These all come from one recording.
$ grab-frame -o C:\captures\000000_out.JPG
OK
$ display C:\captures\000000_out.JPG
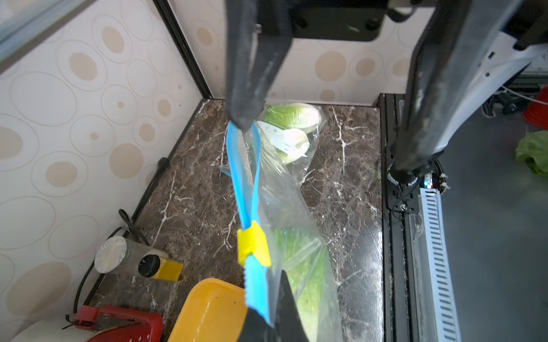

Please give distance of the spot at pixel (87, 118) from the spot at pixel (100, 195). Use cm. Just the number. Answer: 20
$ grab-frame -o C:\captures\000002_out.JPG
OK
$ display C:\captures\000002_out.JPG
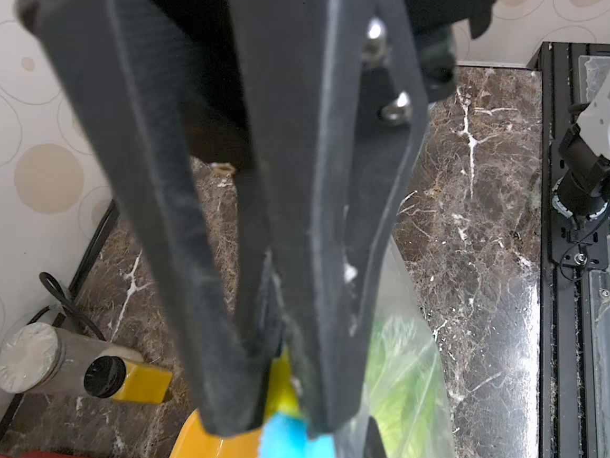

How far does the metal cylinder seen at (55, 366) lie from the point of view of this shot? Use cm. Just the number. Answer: 42
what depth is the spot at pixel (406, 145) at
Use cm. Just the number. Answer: 8
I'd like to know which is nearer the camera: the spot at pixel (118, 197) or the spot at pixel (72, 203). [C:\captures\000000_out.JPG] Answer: spot at pixel (72, 203)
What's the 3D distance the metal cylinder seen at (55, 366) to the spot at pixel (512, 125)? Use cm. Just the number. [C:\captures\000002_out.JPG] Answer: 70
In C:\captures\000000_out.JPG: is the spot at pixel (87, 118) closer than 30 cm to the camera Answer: Nope
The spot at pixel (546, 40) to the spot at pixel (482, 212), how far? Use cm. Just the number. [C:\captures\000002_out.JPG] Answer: 37
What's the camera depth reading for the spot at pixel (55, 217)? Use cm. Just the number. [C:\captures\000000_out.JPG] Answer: 46
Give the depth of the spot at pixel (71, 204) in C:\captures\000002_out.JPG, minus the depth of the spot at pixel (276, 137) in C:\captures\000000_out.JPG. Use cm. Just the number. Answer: 12
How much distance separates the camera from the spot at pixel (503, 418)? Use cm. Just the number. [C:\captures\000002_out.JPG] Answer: 40
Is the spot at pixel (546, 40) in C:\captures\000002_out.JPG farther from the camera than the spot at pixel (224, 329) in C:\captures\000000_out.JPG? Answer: Yep
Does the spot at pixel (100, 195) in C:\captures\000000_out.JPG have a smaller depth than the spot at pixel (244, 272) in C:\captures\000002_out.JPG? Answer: Nope
